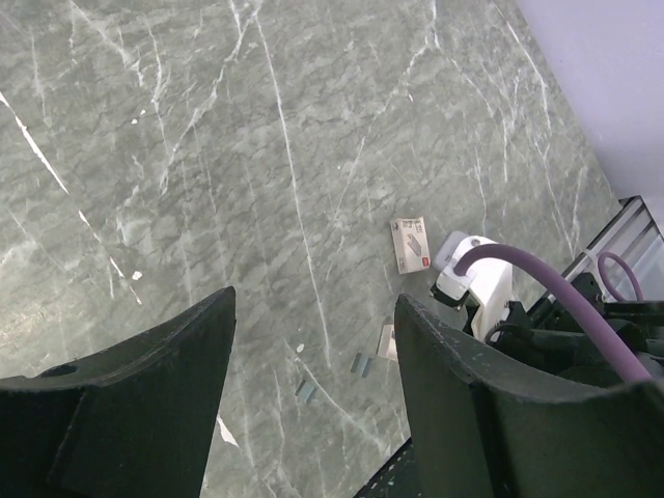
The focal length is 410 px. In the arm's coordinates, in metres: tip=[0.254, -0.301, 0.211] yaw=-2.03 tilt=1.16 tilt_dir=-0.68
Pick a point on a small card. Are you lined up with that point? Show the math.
Small card: at (411, 243)
Spot straight below the gripper: (214, 322)
Offset right in the picture ~ 0.175 m
Offset up in the picture ~ 0.080 m
Picture right, in the arm's axes = (cos(yaw), sin(yaw)) = (cos(-2.03), sin(-2.03)) = (-0.443, -0.896)
Picture up, in the arm's axes = (-sin(yaw), cos(yaw)) = (0.896, -0.443)
Move = offset right * picture right + offset up * picture up = 0.175 * (-0.443, -0.896) + 0.080 * (0.896, -0.443) = (-0.006, -0.192) m
Goal = tip + move = (0.254, -0.301) + (-0.006, -0.192) = (0.248, -0.493) m
Length of the move = sqrt((-0.006)**2 + (-0.192)**2) = 0.192 m
Lined up (within 0.02 m)? 0.192 >= 0.02, so no
